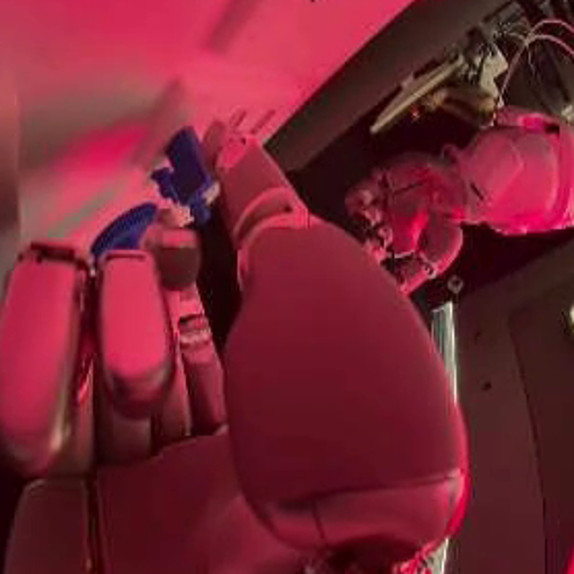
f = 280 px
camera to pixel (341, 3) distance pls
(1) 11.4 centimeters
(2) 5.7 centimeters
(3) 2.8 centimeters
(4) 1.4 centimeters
1
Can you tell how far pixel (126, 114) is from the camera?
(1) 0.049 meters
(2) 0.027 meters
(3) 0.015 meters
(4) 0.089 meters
4
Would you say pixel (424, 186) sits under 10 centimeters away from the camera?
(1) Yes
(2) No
2
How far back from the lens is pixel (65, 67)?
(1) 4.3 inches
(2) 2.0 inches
2
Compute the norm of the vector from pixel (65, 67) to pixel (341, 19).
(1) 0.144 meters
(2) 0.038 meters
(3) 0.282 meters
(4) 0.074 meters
1
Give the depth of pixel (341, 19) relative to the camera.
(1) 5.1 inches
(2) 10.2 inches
1
